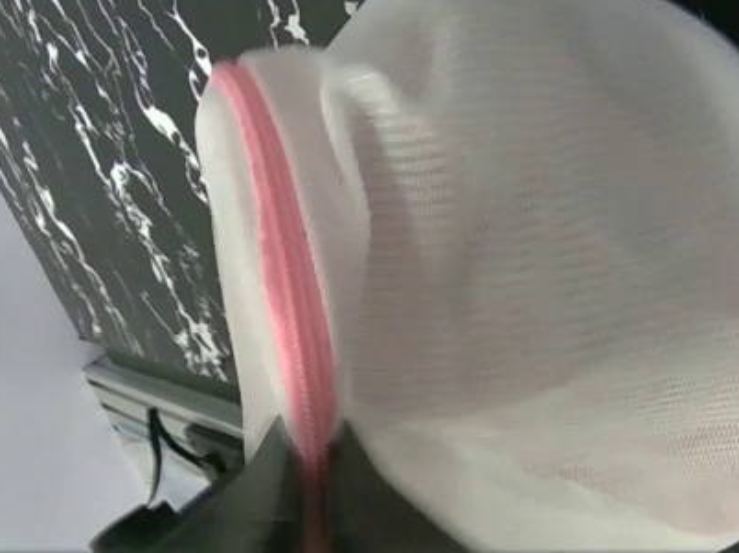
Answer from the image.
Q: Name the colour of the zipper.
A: Pink
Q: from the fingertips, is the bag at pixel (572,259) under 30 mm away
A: no
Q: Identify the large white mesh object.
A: A mesh bag
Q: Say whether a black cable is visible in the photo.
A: Yes, at the lower left
